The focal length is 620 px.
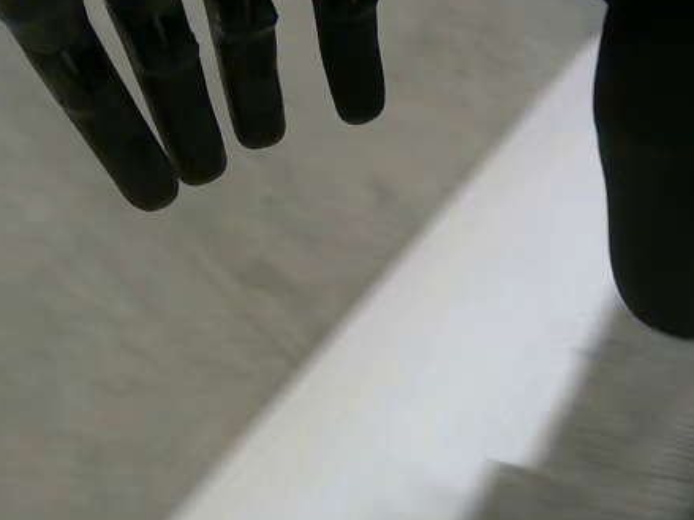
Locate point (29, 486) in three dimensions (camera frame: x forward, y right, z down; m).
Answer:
(0.554, -0.290, 0.207)

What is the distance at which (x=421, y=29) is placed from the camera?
2.635 ft

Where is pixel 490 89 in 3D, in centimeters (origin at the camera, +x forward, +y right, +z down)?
(85.1, 19.5, -23.1)

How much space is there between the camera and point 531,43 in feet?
2.942

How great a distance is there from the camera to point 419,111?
0.791 meters

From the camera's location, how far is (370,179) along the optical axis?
753mm

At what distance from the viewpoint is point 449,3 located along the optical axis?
2.723 ft

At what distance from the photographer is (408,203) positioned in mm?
771

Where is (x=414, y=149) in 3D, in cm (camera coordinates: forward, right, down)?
(78.3, 8.5, -13.8)

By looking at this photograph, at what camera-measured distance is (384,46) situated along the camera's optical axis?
0.773m

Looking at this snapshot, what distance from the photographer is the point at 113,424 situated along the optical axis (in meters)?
0.593

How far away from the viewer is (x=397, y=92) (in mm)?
777
